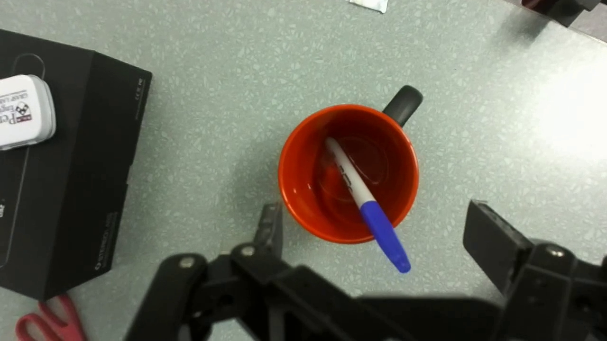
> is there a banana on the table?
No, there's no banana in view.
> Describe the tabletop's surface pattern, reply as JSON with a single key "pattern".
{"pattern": "speckled"}
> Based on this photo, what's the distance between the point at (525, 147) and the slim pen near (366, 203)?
Straight line: 15 centimeters.
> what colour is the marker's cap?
The marker's cap is blue.
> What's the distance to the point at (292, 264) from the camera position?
Somewhere near 31 centimeters.
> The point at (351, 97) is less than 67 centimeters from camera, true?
yes
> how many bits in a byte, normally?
Eight bits
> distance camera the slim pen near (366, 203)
21 centimeters from the camera.
